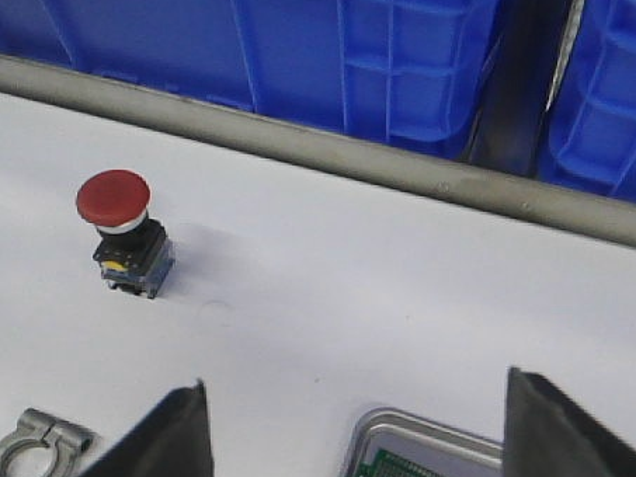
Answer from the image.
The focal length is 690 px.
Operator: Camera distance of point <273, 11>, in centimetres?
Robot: The camera is 38.8 centimetres from point <273, 11>.
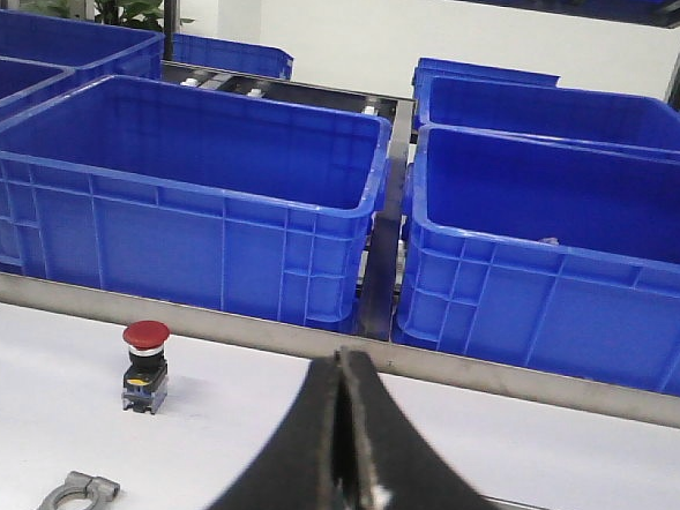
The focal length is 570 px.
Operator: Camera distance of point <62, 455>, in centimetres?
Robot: The camera is 45.4 centimetres from point <62, 455>.
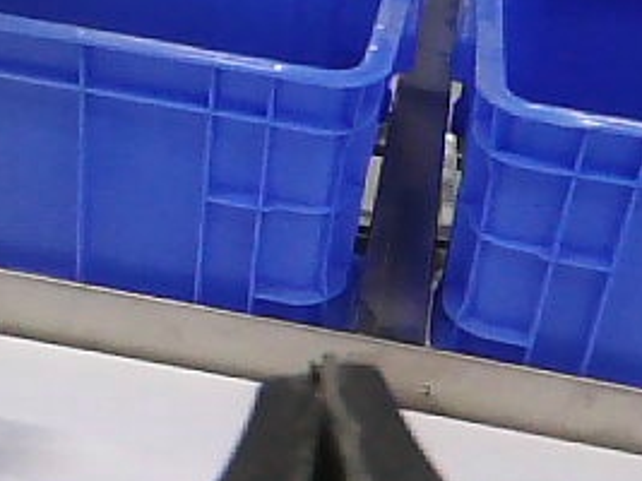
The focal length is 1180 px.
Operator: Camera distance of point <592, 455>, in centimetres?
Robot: The camera is 60.4 centimetres from point <592, 455>.
